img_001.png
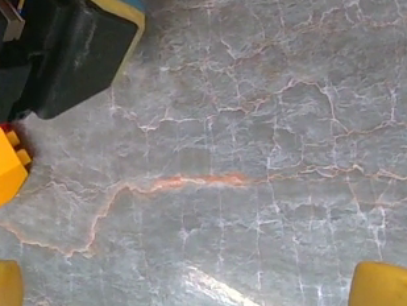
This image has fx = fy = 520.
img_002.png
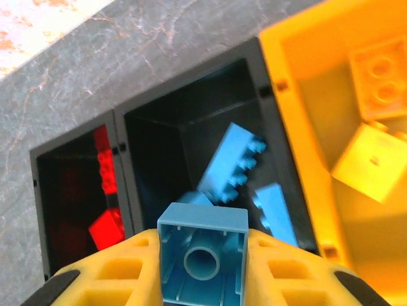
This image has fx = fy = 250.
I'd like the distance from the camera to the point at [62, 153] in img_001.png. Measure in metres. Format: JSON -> {"value_m": 0.299}
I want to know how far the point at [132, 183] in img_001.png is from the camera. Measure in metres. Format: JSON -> {"value_m": 0.269}
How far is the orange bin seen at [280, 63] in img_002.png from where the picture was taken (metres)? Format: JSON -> {"value_m": 0.136}
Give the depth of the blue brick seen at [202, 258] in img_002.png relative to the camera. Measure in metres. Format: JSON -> {"value_m": 0.087}
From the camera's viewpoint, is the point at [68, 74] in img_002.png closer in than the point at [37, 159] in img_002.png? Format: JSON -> {"value": false}
